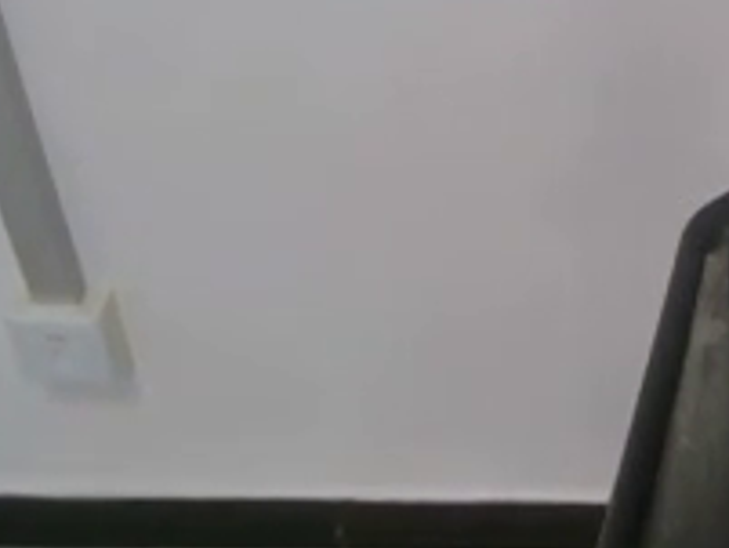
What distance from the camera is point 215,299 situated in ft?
2.27

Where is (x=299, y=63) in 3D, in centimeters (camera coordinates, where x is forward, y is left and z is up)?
(59.8, 2.9, 10.3)

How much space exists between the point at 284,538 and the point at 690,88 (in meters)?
0.40

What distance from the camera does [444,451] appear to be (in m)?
0.75

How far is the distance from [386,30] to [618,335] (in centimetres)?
22.5

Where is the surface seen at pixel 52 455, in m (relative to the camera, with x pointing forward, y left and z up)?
(0.780, 0.182, -0.110)

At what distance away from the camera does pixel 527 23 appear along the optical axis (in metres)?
0.57

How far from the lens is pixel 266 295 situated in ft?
2.25

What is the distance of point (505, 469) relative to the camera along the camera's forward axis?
752 mm

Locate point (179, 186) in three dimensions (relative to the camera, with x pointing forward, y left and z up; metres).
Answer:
(0.650, 0.090, 0.045)

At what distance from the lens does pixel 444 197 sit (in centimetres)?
63.3

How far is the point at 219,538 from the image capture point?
2.613 feet

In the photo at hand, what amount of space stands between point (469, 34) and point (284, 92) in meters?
0.10

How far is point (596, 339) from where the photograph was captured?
67.8 centimetres

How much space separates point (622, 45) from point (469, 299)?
17.7 cm

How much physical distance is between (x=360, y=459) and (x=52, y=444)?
182 millimetres

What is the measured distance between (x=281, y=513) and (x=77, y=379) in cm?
15.4

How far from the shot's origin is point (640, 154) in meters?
0.60
